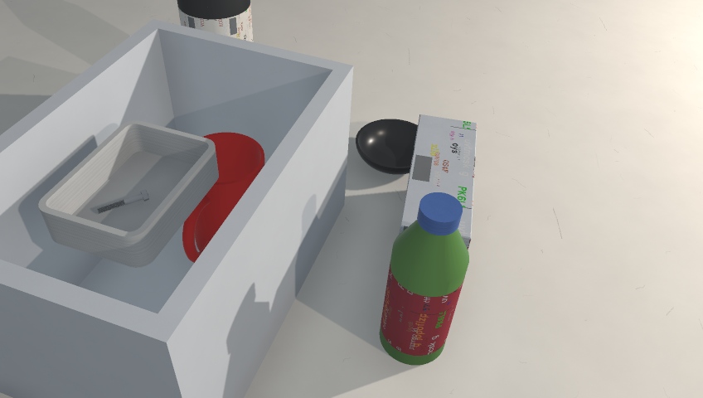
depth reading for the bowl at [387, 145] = 70.8 cm
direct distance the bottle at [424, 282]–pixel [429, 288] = 0.8 cm
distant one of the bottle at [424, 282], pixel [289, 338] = Pixel [289, 338]
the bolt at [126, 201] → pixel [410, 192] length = 22.9 cm
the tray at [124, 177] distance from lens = 49.0 cm
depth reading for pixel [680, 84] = 85.5 cm
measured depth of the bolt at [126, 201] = 46.3 cm
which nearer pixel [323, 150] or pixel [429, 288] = Pixel [429, 288]
